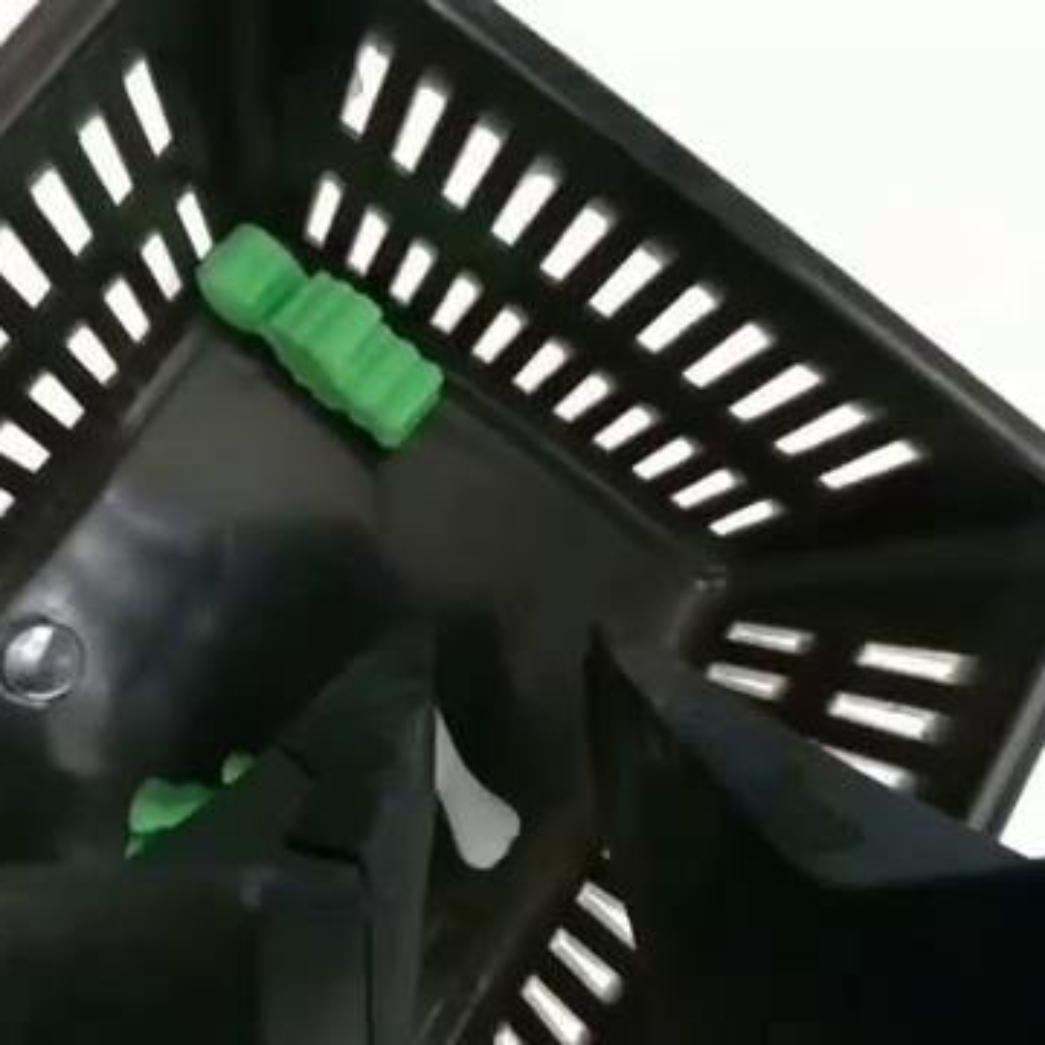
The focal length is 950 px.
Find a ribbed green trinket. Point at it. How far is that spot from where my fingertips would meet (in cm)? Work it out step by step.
Where the fingertips would meet: at (533, 675), depth ≈ 10.9 cm
Ribbed green trinket: at (323, 338), depth ≈ 12.0 cm
Ahead = object depth − fingertip depth = 12.0 − 10.9 = 1.1 cm
Right of the fingertips ≈ -2.6 cm
Down from the fingertips ≈ -4.1 cm
Total distance = √(ahead² + right² + down²) = √(1.1² + (-2.6)² + (-4.1)²) = 5.0 cm
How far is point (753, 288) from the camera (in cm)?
9.4
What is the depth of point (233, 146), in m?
0.110
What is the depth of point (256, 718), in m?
0.124
